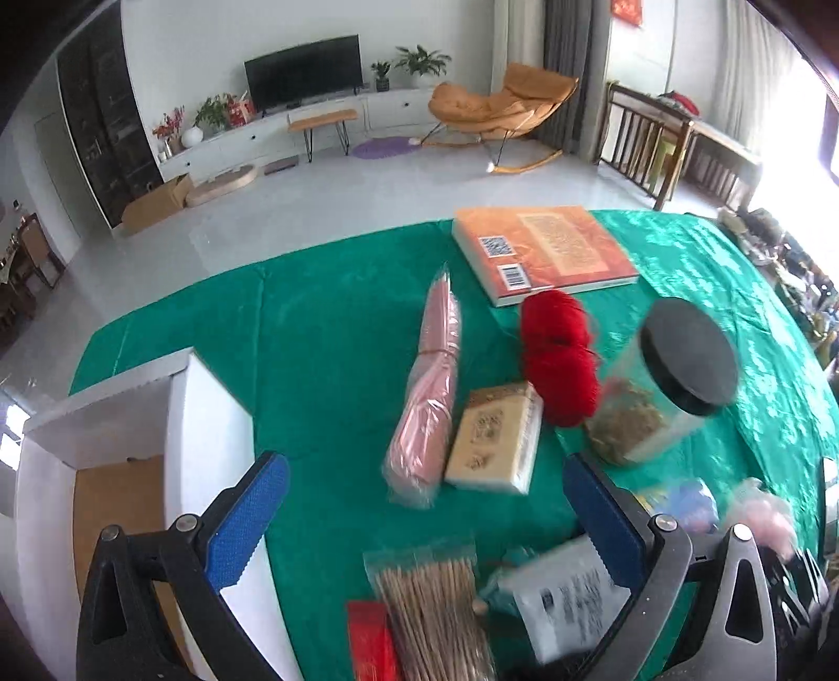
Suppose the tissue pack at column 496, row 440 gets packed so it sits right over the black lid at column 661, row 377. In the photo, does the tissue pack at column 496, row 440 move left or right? right
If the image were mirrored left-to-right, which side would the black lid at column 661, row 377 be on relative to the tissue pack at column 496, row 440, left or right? left
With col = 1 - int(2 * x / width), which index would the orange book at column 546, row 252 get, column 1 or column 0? column 0
